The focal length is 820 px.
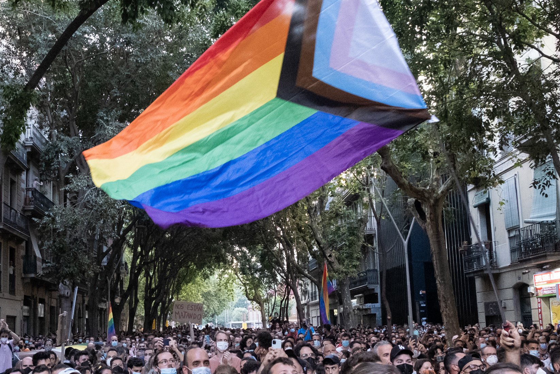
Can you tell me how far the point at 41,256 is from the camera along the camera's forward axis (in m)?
33.4

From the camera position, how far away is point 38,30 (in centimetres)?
2626

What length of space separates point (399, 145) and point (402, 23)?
6.35 metres

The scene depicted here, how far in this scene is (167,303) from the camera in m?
52.7

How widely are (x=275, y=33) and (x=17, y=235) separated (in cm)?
3264

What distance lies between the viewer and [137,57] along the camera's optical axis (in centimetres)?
2587

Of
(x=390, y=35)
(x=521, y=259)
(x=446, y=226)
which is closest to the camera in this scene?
(x=390, y=35)

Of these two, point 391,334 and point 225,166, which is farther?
point 391,334

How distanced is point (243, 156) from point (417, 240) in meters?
42.4

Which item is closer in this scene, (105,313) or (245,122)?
(245,122)

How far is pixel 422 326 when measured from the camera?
36.1 metres

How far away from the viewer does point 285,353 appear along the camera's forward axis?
804 cm

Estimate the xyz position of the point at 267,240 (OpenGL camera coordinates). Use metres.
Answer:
(-0.64, -2.64, -40.13)

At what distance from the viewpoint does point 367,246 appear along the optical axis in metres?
43.9

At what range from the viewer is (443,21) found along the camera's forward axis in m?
14.1

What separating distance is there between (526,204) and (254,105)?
2641 centimetres

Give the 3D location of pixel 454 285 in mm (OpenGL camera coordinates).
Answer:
(7971, -4540, -38321)

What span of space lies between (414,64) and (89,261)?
14.8 metres

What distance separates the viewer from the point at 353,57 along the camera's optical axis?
20.3 ft

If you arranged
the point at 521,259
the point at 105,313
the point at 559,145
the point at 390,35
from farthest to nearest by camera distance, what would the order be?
the point at 105,313 > the point at 521,259 > the point at 559,145 > the point at 390,35

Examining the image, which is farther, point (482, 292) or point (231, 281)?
point (231, 281)

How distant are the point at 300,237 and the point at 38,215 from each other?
13079mm

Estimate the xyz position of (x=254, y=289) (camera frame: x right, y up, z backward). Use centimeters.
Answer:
(-178, -710, -5676)
